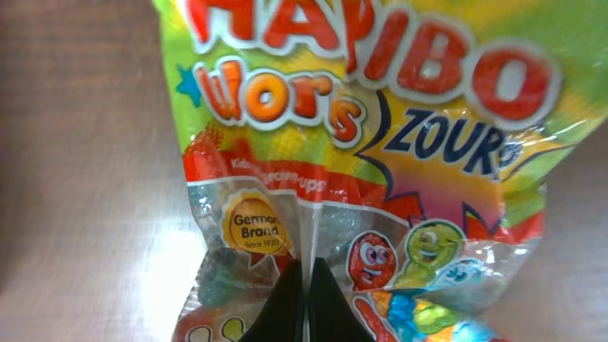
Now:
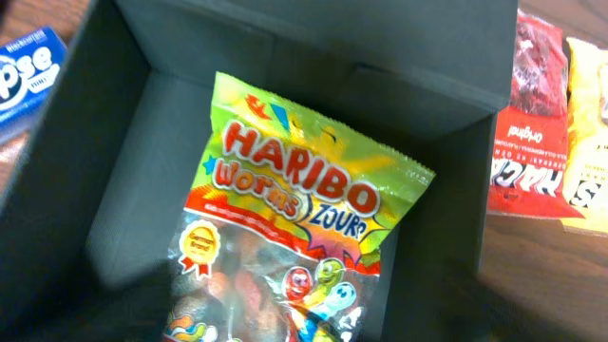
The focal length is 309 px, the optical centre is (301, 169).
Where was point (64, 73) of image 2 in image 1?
out of view
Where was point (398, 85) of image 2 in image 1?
out of view
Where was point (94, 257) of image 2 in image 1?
out of view
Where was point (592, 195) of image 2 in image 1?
out of view
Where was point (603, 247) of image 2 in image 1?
out of view
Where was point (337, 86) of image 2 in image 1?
out of view
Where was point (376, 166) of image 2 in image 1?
out of view
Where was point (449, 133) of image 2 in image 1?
out of view
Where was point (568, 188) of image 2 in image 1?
out of view
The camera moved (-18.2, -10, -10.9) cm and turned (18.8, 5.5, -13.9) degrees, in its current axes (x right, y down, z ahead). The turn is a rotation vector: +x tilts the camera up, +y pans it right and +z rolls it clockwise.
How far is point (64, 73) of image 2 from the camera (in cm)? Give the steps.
In image 1: out of view, so can't triangulate
Depth ≈ 12.0 cm
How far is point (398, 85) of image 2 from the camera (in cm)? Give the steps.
In image 1: out of view, so can't triangulate
Depth ≈ 15.4 cm
